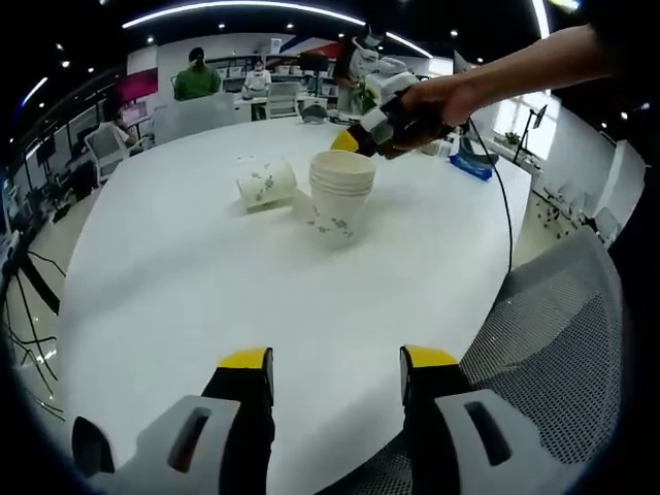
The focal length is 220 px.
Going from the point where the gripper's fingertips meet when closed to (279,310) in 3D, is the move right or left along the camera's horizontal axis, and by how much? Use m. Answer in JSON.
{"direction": "left", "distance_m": 0.052}

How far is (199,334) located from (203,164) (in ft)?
1.60

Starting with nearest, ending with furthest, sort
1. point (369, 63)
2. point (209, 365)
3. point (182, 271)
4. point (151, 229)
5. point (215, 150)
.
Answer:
point (209, 365) < point (182, 271) < point (151, 229) < point (215, 150) < point (369, 63)

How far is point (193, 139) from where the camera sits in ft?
2.30

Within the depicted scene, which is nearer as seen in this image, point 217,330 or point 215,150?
point 217,330

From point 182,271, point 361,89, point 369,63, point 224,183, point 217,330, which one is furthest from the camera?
point 369,63

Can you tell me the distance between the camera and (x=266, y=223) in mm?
309

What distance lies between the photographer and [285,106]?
2483 mm

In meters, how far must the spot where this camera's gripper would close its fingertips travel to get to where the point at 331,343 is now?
0.07

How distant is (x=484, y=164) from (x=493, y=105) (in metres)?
5.27

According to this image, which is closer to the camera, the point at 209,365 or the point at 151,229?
the point at 209,365

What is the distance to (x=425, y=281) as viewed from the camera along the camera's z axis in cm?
25.4

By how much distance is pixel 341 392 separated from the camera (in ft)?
0.50

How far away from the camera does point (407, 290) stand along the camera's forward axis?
0.24m

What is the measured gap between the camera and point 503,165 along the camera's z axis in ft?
3.29

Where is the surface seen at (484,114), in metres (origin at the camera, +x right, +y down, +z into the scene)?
(3.585, -3.191, 3.607)

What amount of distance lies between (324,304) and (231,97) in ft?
3.77

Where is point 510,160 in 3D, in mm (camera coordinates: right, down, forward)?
(2638, -1309, 2285)

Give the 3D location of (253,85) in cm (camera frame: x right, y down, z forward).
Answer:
(-140.4, -278.1, 277.9)

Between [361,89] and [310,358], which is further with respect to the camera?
[361,89]

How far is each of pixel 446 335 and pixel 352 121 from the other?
44.66 inches

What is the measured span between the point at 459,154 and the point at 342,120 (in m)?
0.64

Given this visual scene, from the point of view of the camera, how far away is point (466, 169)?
25.64 inches

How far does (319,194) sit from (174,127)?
1.01 meters

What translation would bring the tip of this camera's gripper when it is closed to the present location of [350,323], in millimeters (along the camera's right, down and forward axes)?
(17, 23, 80)

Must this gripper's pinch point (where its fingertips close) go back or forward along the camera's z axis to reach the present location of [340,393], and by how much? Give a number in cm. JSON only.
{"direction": "forward", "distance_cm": 2.7}

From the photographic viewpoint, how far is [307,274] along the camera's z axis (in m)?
0.24
